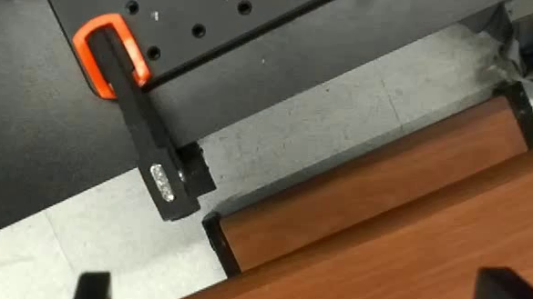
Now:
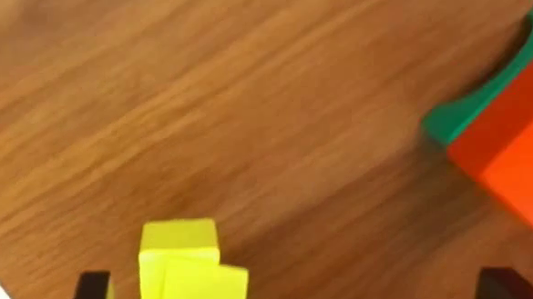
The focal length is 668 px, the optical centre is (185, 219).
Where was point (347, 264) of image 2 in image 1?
out of view
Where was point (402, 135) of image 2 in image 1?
out of view
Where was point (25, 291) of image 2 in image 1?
out of view
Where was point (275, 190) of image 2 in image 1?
out of view
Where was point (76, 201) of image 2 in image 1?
out of view
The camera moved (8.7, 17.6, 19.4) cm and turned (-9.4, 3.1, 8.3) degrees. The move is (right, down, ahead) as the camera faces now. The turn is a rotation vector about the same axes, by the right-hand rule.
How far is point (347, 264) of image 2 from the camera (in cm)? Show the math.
In image 1: out of view, so can't triangulate
Depth ≈ 27.8 cm
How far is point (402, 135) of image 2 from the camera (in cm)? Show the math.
In image 1: out of view, so can't triangulate
Depth ≈ 25.7 cm
